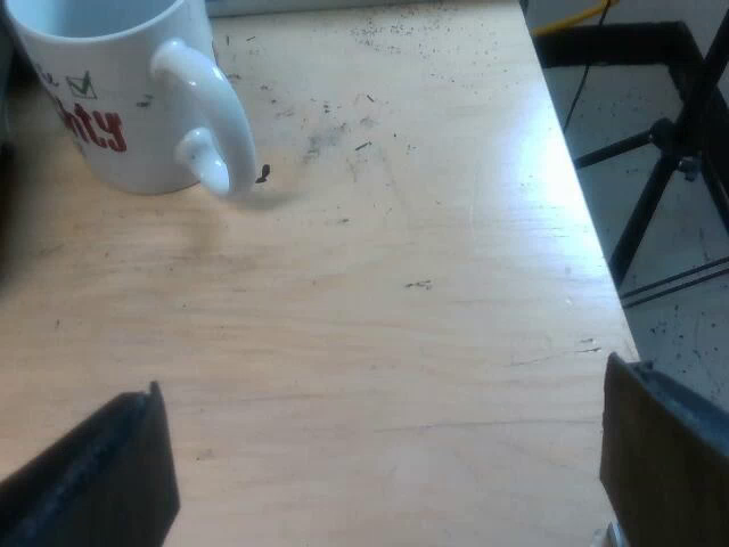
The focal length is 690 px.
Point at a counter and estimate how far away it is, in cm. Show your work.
Position in the image: (400, 284)
Edges: (7, 274), (607, 274)
Apparent size = 607 - 7 = 600 px
Real size ≈ 28.1 cm
Depth = focal length * real size / apparent size = 690 * 28.1 / 600 = 32.3 cm
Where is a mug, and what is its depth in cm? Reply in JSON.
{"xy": [103, 103], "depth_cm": 30.1}
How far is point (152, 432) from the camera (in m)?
0.09
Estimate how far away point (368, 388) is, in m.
0.29
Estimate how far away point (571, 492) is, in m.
0.27
